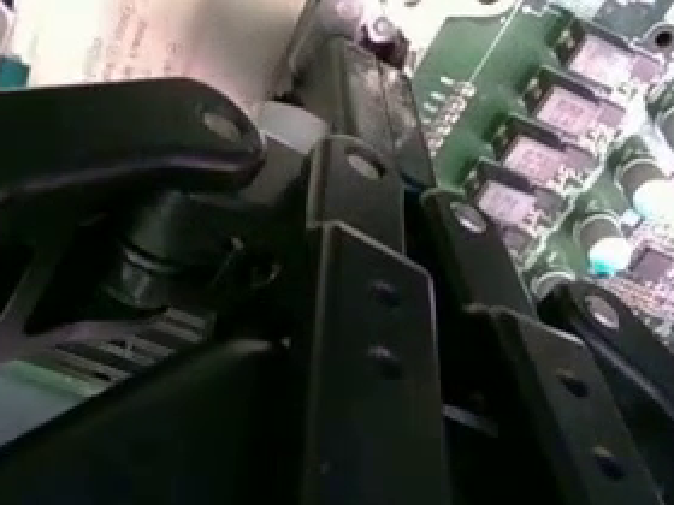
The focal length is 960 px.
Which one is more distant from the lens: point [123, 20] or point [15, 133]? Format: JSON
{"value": "point [123, 20]"}
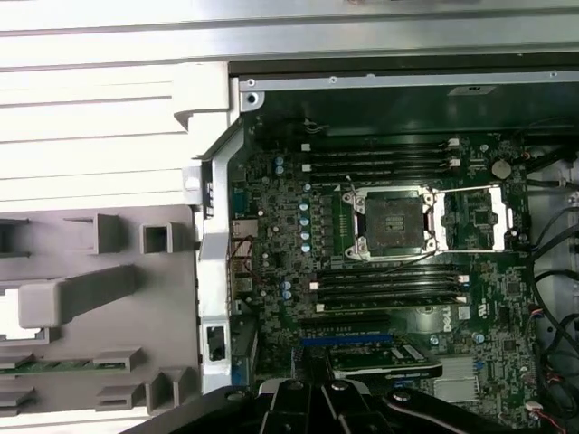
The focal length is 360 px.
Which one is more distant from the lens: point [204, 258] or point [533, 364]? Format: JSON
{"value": "point [533, 364]"}
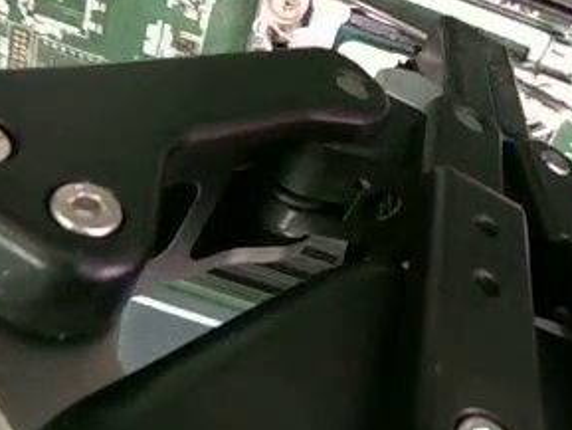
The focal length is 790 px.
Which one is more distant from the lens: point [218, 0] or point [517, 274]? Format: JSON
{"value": "point [218, 0]"}
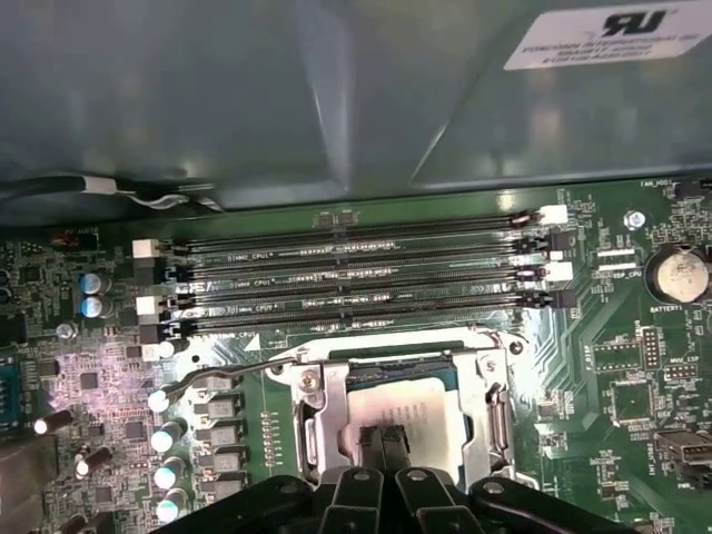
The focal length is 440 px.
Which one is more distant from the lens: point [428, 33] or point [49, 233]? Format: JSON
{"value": "point [49, 233]"}
